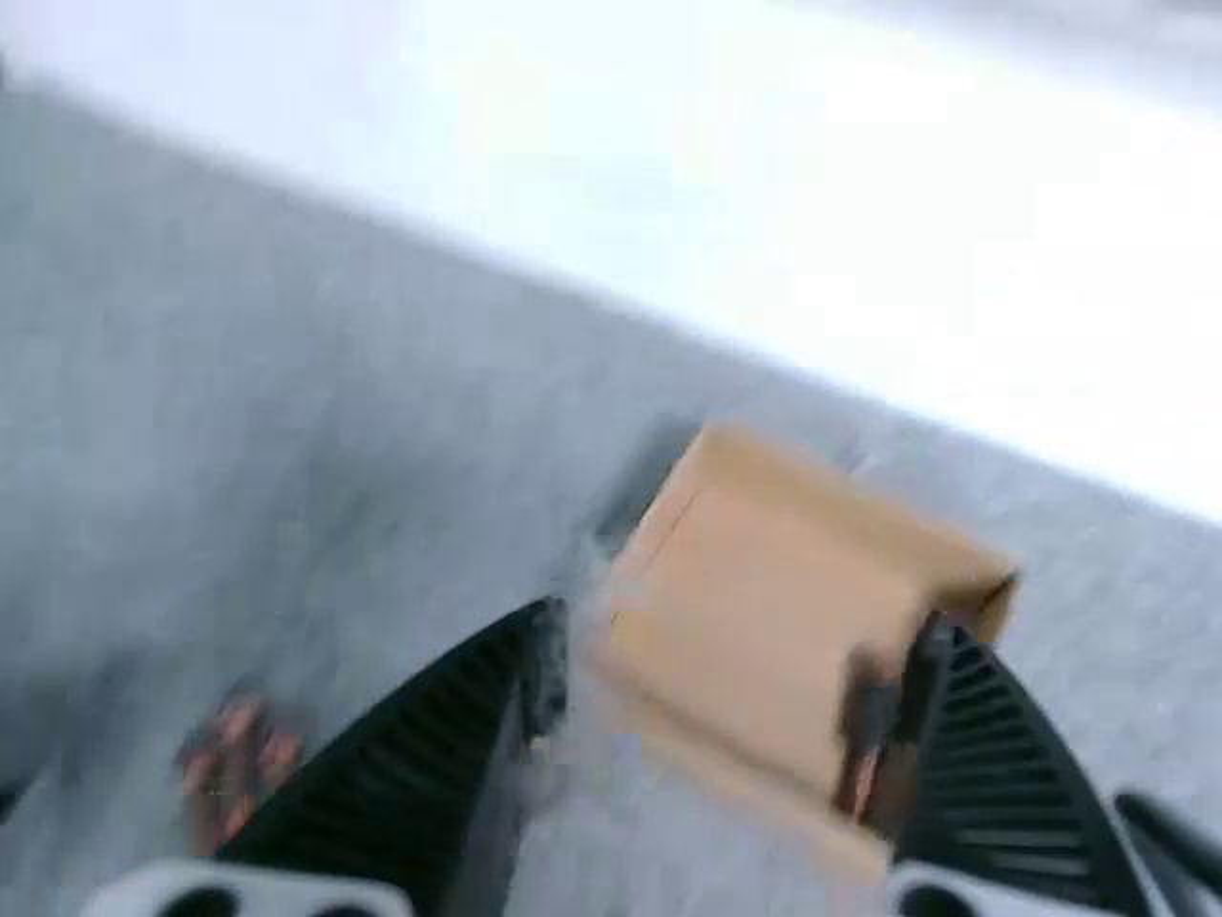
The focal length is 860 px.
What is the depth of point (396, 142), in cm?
52.2
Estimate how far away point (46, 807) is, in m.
0.35
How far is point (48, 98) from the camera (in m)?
0.62
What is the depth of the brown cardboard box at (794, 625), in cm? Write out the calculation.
Physical size ≈ 15.2 cm
Edge pixels: (713, 785), (863, 492)
Size in pixels = √((863 - 713)² + (785 - 492)²) = 329 px
Distance from the camera = focal length · physical size / size in pixels = 860 · 15.2 / 329 = 39.7 cm
